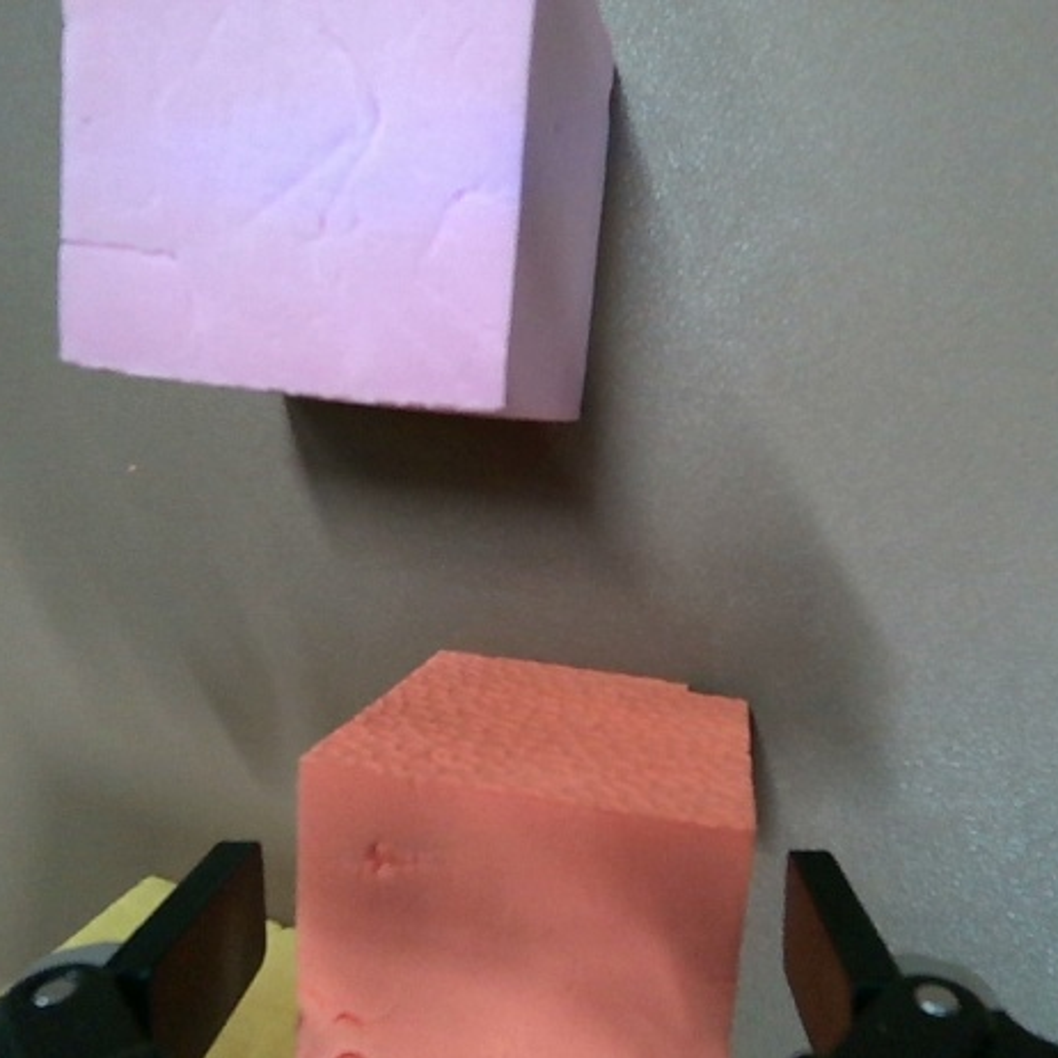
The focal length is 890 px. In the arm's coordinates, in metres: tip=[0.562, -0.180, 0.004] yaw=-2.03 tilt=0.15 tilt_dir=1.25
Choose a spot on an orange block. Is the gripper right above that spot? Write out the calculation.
Orange block: pixel (516, 882)
Spot straight below the gripper: (526, 895)
Gap right in the image ≈ 0.009 m
Gap up in the image ≈ 0.027 m
Image right, in the arm's axes = (cos(yaw), sin(yaw)) = (cos(-2.03), sin(-2.03)) = (-0.443, -0.896)
Image up, in the arm's axes = (-sin(yaw), cos(yaw)) = (0.896, -0.443)
Move = gap right × image right + gap up × image up = 0.009 × (-0.443, -0.896) + 0.027 × (0.896, -0.443) = (0.020, -0.020) m
Goal = tip + move = (0.562, -0.180) + (0.020, -0.020) = (0.582, -0.200) m
Length of the move = √(0.020² + (-0.020)²) = 0.028 m
Lined up (within 0.02 m)? 0.028 ≥ 0.02, so no
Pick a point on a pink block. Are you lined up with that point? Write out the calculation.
Pink block: pixel (312, 193)
Spot straight below the gripper: (526, 895)
Gap right in the image ≈ -0.013 m
Gap up in the image ≈ 0.112 m
Image right, in the arm's axes = (cos(yaw), sin(yaw)) = (cos(-2.03), sin(-2.03)) = (-0.443, -0.896)
Image up, in the arm's axes = (-sin(yaw), cos(yaw)) = (0.896, -0.443)
Move = gap right × image right + gap up × image up = -0.013 × (-0.443, -0.896) + 0.112 × (0.896, -0.443) = (0.106, -0.038) m
Goal = tip + move = (0.562, -0.180) + (0.106, -0.038) = (0.668, -0.218) m
Length of the move = √(0.106² + (-0.038)²) = 0.113 m
Lined up (within 0.02 m)? 0.113 ≥ 0.02, so no
